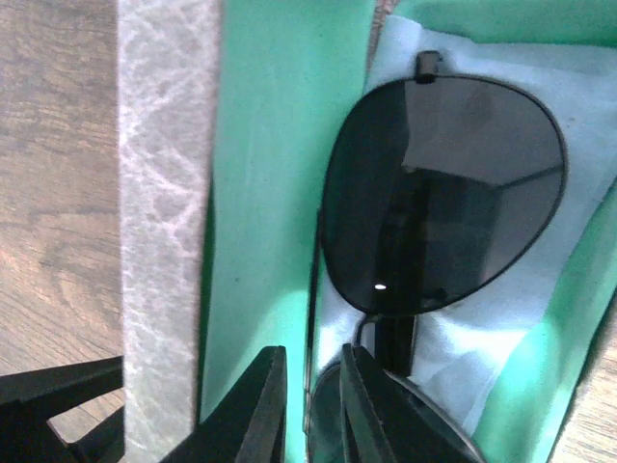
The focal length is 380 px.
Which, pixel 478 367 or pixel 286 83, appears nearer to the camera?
pixel 286 83

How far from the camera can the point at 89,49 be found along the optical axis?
0.176 m

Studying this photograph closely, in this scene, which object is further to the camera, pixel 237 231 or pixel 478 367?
pixel 478 367

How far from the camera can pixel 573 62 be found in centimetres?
8.5

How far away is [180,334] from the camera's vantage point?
6.0 cm

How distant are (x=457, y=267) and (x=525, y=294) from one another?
21 millimetres

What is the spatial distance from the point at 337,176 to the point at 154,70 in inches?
2.40

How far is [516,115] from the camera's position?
89 mm

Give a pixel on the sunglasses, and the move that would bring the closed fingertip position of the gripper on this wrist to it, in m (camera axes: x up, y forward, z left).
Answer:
(443,193), offset (0.044, 0.001, -0.033)

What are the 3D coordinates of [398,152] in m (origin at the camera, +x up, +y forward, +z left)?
(0.021, 0.099, -0.024)

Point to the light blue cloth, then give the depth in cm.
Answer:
(503,311), 10.5 cm

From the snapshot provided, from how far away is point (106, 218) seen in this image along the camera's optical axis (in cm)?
19.5

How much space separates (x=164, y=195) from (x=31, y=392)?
12.5 cm

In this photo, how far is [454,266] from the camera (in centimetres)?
10.1

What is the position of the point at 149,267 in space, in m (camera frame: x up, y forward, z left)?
(-0.006, 0.060, 0.025)

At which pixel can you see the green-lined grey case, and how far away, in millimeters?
(165,193), 56 millimeters

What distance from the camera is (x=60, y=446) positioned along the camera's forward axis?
141mm

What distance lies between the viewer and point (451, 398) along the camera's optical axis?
0.115 metres

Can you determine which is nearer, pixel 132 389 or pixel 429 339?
pixel 132 389

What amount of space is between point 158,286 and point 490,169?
0.260 ft
